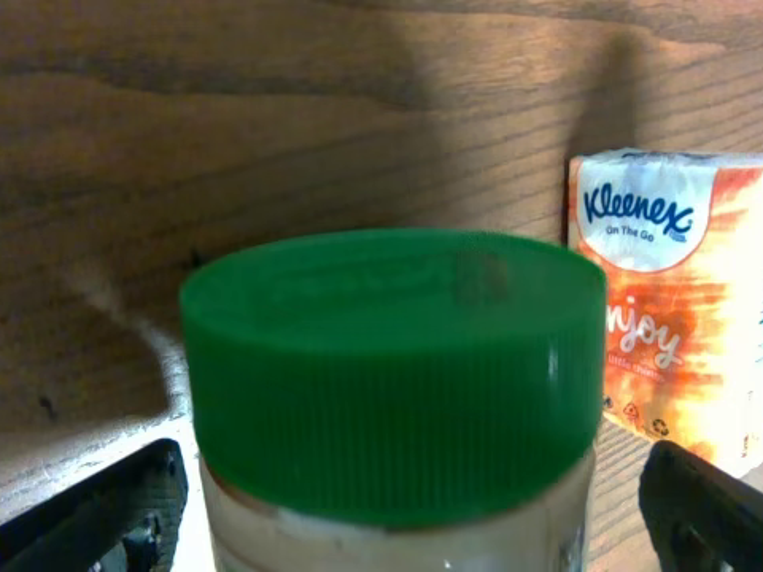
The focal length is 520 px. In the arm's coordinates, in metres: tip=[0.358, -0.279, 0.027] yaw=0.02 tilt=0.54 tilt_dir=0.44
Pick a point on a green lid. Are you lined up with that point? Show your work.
Green lid: at (396, 347)
Going straight down, the gripper lands at: (336, 396)
Offset right in the picture ~ -0.016 m, after correcting for the viewing angle (in raw pixels, the point is right of the landing spot)
Offset up in the picture ~ 0.036 m
Picture right, in the arm's axes = (cos(yaw), sin(yaw)) = (cos(0.02), sin(0.02)) = (1.000, 0.020)
Picture up, in the arm's axes = (-sin(yaw), cos(yaw)) = (-0.020, 1.000)
Move = offset right * picture right + offset up * picture up = -0.016 * (1.000, 0.020) + 0.036 * (-0.020, 1.000) = (-0.017, 0.036) m
Goal = tip + move = (0.358, -0.279) + (-0.017, 0.036) = (0.341, -0.243) m
Distance to move = sqrt((-0.017)**2 + 0.036**2) = 0.040 m
Lined up (within 0.02 m)? 0.040 >= 0.02, so no
